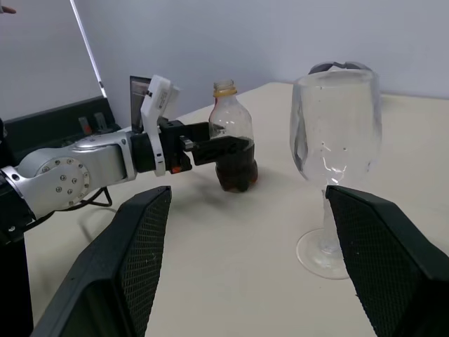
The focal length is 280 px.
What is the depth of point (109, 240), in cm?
6.5
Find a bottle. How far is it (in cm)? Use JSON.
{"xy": [229, 119], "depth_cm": 33.4}
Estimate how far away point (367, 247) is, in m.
0.076
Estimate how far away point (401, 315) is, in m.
0.063
